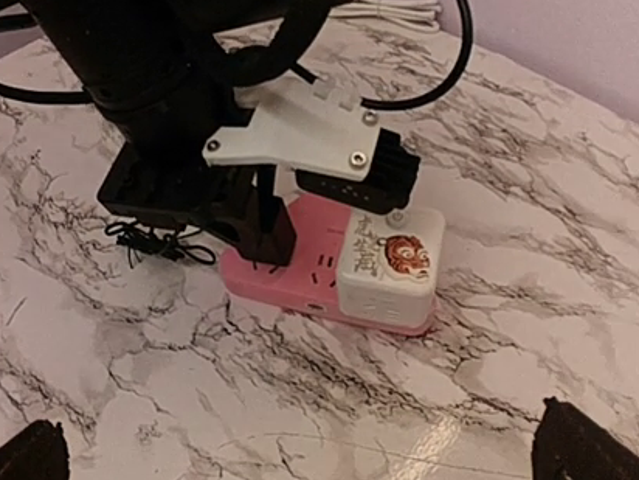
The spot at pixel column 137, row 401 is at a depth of thirteen inches.
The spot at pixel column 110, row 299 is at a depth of fifteen inches.
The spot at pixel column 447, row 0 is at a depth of twenty-five inches.
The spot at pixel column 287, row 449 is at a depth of twelve inches.
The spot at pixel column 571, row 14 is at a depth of twenty-one inches.
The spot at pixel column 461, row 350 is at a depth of fourteen inches.
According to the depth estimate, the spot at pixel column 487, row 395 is thirteen inches from the camera.
